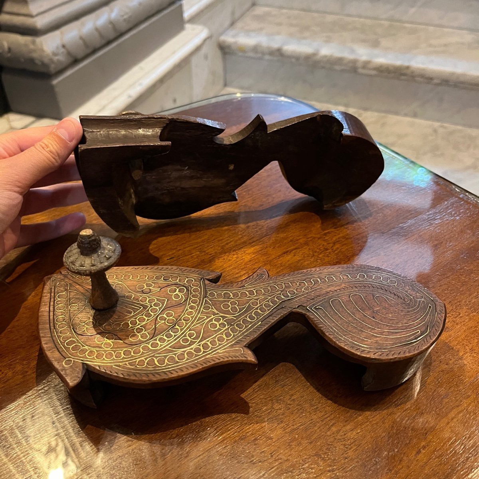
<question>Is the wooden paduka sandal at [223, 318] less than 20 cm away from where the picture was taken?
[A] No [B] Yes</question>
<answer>[A] No</answer>
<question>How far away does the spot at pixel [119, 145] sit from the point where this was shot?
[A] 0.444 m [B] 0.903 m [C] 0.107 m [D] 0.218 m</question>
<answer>[A] 0.444 m</answer>
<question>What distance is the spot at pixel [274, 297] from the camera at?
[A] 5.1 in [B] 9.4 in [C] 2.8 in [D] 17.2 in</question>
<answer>[D] 17.2 in</answer>
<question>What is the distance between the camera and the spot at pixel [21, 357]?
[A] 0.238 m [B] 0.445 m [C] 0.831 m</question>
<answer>[B] 0.445 m</answer>
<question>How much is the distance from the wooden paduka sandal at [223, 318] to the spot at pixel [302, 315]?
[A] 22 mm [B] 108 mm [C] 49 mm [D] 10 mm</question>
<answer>[C] 49 mm</answer>
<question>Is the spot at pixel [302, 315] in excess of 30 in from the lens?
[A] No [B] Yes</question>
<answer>[A] No</answer>
